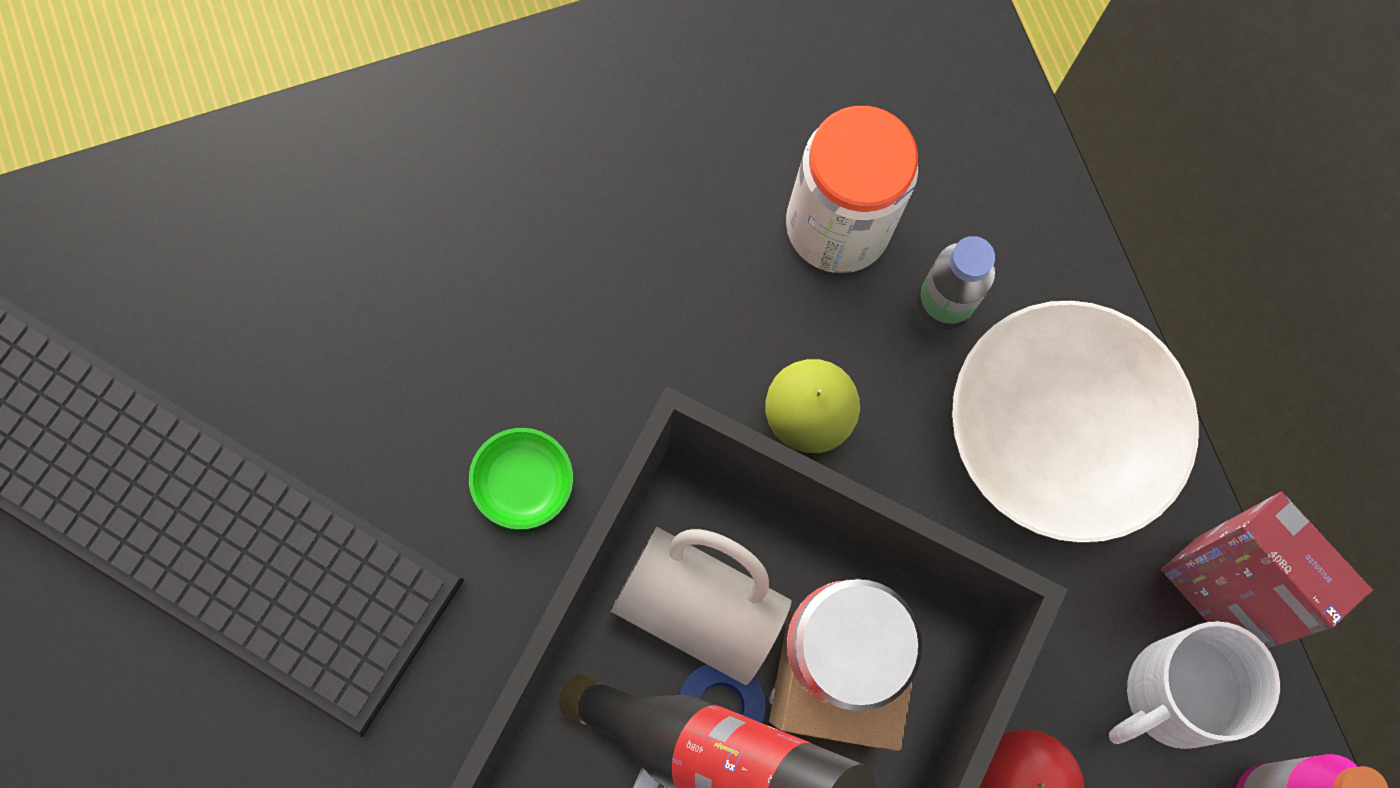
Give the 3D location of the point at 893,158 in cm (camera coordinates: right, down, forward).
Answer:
(13.5, -16.4, 118.7)

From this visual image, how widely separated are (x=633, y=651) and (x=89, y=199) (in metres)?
0.54

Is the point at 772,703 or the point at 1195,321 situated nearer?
the point at 772,703

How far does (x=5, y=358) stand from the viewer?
1237 millimetres

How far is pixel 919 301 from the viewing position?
4.255 feet

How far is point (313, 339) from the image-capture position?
49.96 inches

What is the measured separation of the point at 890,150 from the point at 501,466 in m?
0.36

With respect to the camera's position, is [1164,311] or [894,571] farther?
[1164,311]

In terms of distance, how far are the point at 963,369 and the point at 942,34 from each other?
301 millimetres

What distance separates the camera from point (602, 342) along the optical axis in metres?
1.28

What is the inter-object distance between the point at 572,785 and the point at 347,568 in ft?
0.72

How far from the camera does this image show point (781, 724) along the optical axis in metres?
1.14

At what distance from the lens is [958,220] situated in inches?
52.19

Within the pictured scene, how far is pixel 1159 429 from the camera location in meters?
1.27

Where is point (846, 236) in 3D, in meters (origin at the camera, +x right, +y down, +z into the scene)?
(0.106, -0.114, 1.228)

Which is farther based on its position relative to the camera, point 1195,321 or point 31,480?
point 1195,321

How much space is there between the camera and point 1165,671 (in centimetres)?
115.7
